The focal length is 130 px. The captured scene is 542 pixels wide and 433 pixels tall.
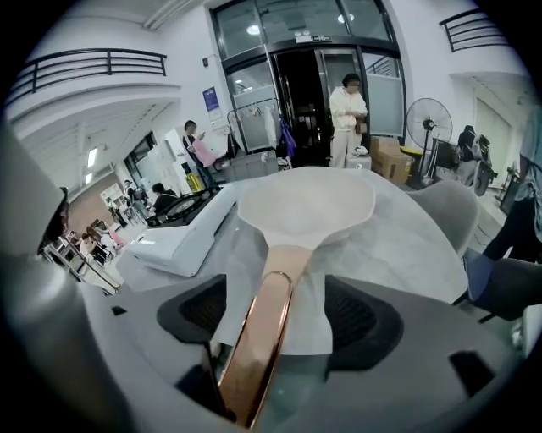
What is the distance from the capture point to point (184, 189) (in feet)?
9.002

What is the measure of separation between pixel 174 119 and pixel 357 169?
3.771 m

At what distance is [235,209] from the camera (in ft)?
1.461

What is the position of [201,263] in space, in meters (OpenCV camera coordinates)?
(-0.170, 0.112, 0.270)

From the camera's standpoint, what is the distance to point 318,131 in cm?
228.2

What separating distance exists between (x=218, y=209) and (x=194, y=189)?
0.352 metres

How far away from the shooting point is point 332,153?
1.514 meters

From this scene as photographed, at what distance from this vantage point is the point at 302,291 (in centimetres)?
19.1

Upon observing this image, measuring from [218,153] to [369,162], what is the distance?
2.702 m

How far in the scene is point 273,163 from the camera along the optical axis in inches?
82.95

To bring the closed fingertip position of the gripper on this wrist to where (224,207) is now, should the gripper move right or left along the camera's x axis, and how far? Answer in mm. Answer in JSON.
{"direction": "left", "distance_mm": 150}

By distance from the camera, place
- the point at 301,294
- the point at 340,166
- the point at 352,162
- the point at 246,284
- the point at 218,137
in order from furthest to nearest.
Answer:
the point at 218,137 → the point at 340,166 → the point at 352,162 → the point at 246,284 → the point at 301,294

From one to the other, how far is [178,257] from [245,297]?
0.151m

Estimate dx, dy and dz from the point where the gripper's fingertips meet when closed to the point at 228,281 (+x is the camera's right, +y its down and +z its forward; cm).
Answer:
(-8.3, 7.5, 12.2)

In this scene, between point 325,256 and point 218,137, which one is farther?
point 218,137

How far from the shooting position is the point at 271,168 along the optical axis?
2167mm

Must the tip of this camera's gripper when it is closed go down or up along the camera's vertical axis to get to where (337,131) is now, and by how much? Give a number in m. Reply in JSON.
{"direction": "up", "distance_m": 1.172}

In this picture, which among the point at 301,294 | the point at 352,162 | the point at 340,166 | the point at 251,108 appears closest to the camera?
the point at 301,294

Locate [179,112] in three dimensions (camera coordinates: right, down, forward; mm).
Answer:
(-2140, -2332, 2022)

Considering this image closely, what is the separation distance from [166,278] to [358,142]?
7.802 feet

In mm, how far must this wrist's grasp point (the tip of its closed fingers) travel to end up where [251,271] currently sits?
149

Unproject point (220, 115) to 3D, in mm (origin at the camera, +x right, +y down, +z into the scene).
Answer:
(-1046, -1972, 2022)

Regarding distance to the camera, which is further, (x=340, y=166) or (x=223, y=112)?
(x=223, y=112)

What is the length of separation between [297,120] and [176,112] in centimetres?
274.3

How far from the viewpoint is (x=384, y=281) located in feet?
0.539

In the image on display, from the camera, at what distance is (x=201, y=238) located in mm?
280

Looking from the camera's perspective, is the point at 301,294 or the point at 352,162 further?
the point at 352,162
